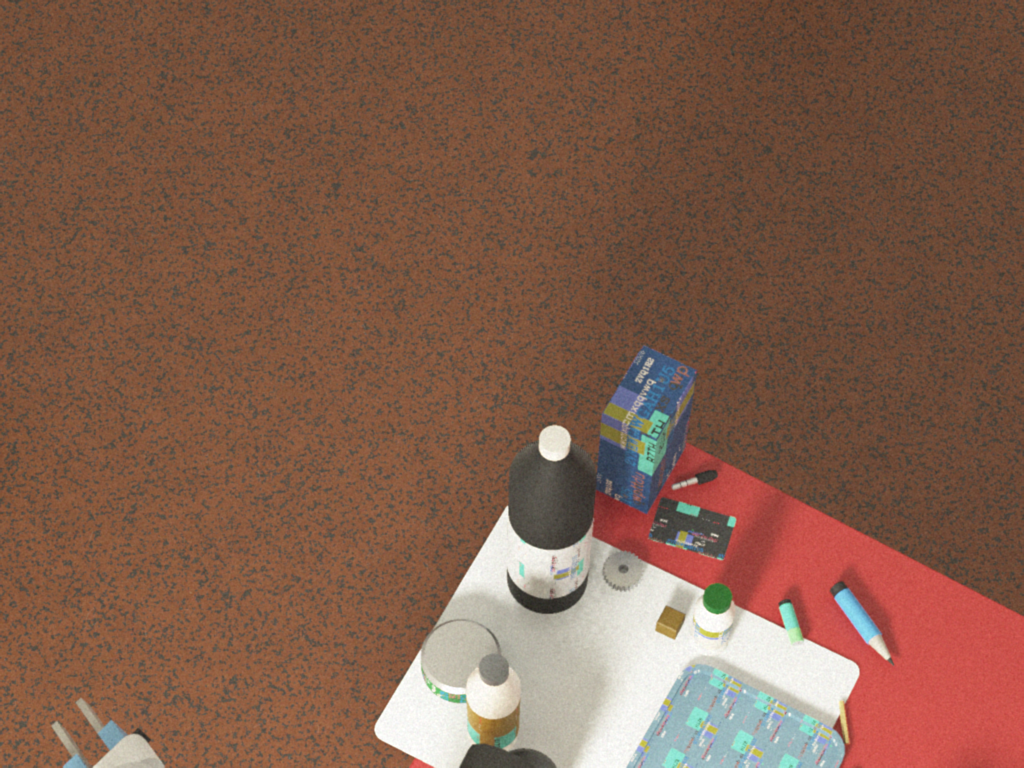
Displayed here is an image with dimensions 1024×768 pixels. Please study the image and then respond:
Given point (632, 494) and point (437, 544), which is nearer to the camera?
point (632, 494)

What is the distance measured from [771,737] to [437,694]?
13.83 inches

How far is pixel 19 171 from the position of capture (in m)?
3.76

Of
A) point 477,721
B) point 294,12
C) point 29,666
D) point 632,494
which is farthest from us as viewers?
point 294,12

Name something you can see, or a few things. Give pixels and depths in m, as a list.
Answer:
- card [692, 528]: 2.714 m

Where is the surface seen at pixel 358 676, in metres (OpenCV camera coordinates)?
(-0.208, 0.395, 3.359)

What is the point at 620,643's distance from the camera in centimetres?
264.3

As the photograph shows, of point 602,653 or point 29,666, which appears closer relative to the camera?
point 602,653

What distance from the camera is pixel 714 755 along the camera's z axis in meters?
2.58

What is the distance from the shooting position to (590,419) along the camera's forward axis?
3.56m

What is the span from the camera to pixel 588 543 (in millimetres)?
2566

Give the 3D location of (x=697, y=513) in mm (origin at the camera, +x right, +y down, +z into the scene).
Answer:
(203, 142, 2723)

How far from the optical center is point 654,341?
3628mm

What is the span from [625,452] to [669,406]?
7.7cm

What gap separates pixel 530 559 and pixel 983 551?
3.650 ft

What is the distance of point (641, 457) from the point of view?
8.603 feet

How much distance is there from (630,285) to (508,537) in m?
1.15

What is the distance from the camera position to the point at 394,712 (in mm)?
2601
